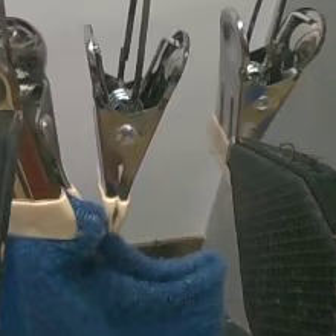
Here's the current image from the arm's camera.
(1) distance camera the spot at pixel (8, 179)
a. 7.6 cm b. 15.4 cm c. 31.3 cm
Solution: a.
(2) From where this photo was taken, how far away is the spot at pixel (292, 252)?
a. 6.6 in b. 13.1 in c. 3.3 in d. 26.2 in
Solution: c.
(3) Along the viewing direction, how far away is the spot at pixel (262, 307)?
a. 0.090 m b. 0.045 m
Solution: a.
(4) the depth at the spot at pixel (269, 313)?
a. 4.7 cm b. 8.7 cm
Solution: b.
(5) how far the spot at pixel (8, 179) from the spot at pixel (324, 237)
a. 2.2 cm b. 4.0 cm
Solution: b.
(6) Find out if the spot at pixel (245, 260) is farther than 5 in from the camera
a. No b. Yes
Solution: a.
